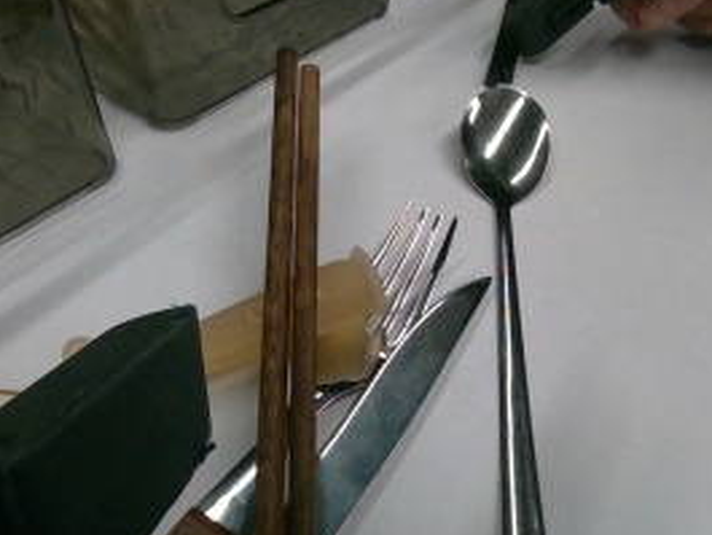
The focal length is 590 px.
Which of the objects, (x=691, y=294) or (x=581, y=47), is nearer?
(x=691, y=294)

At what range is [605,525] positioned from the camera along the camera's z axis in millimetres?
135

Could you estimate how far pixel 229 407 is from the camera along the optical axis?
0.155 m

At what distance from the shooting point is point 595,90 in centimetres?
27.3

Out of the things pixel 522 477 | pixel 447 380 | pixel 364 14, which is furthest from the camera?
pixel 364 14

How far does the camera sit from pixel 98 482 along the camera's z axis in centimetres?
6.7

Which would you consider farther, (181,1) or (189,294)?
(181,1)

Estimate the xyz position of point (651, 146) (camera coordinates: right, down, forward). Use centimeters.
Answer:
(13.1, -5.4, 24.5)

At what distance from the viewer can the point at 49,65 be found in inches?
7.03

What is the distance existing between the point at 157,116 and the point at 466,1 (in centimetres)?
19.3

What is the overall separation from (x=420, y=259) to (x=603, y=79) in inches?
6.44

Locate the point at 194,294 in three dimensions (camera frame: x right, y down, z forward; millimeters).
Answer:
(-47, 8, 181)

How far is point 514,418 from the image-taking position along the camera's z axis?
15.3 centimetres

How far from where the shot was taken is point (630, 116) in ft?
0.850

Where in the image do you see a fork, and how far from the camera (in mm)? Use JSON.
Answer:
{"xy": [415, 267], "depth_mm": 191}

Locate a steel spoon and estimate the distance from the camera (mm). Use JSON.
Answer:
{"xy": [509, 318], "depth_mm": 176}

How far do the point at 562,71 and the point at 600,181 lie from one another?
0.283 feet

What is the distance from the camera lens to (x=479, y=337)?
172 mm

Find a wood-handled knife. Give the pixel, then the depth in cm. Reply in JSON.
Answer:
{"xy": [388, 399], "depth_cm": 15.4}

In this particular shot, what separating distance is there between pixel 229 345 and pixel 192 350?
6.9cm
